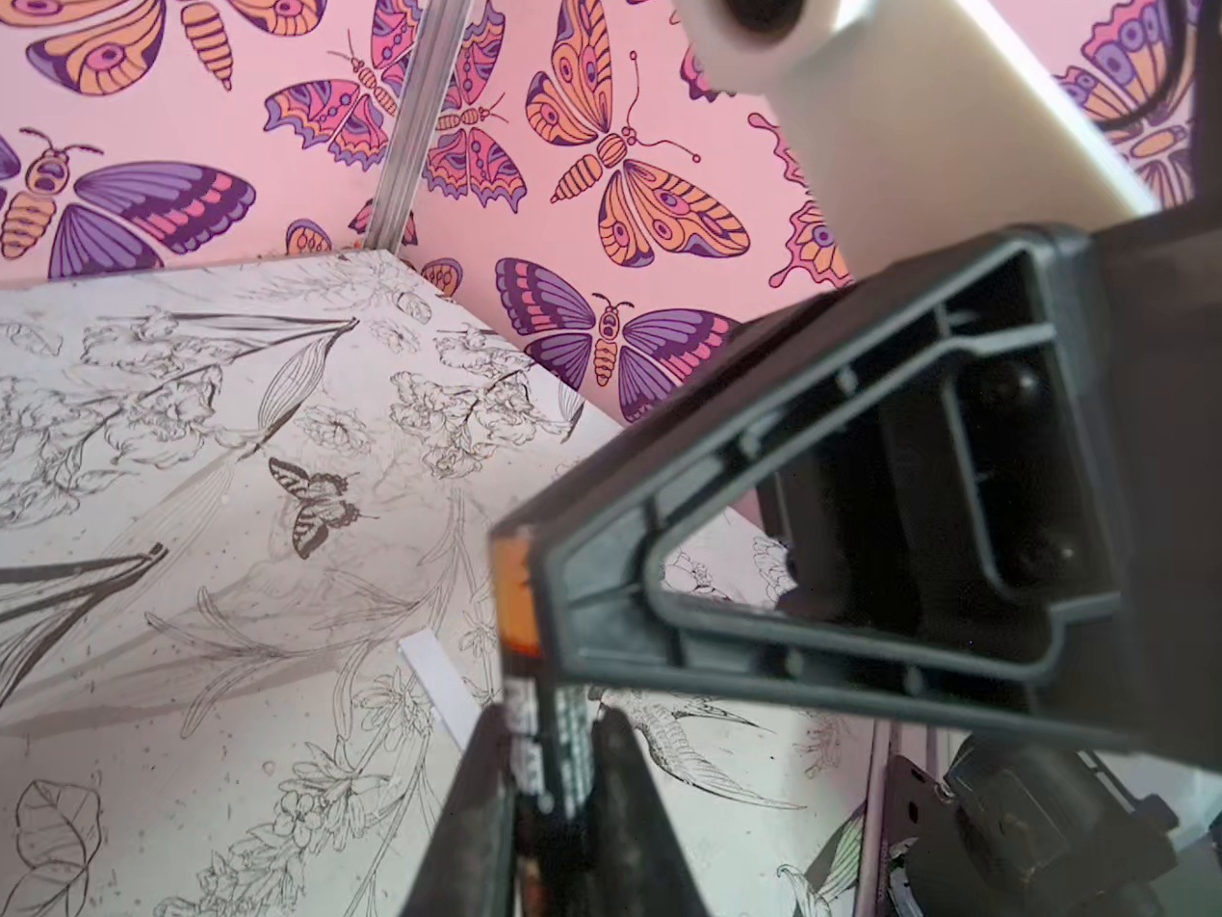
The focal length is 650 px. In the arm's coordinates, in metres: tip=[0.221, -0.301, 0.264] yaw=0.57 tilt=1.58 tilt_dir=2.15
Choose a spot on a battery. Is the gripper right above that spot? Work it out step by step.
Battery: pixel (551, 799)
Going straight down, the gripper lands at: (557, 743)
Error right in the picture ≈ -0.005 m
Error up in the picture ≈ -0.017 m
Picture right, in the arm's axes = (cos(yaw), sin(yaw)) = (cos(0.57), sin(0.57)) = (0.842, 0.540)
Picture up, in the arm's axes = (-sin(yaw), cos(yaw)) = (-0.540, 0.842)
Move = error right × picture right + error up × picture up = -0.005 × (0.842, 0.540) + (-0.017) × (-0.540, 0.842) = (0.005, -0.017) m
Target = tip + move = (0.221, -0.301) + (0.005, -0.017) = (0.226, -0.318) m
Distance to move = √(0.005² + (-0.017)²) = 0.018 m
Lined up (within 0.02 m)? 0.018 < 0.02, so yes
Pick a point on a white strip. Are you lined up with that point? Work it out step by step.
White strip: pixel (440, 684)
Going straight down, the gripper lands at: (557, 743)
Error right in the picture ≈ 0.021 m (as if seen from straight overhead; perspective puts the point's pixel left of the landing spot)
Error up in the picture ≈ 0.210 m
Picture right, in the arm's axes = (cos(yaw), sin(yaw)) = (cos(0.57), sin(0.57)) = (0.842, 0.540)
Picture up, in the arm's axes = (-sin(yaw), cos(yaw)) = (-0.540, 0.842)
Move = error right × picture right + error up × picture up = 0.021 × (0.842, 0.540) + 0.210 × (-0.540, 0.842) = (-0.096, 0.188) m
Target = tip + move = (0.221, -0.301) + (-0.096, 0.188) = (0.125, -0.113) m
Distance to move = √((-0.096)² + 0.188²) = 0.211 m
Lined up (within 0.02 m)? 0.211 ≥ 0.02, so no
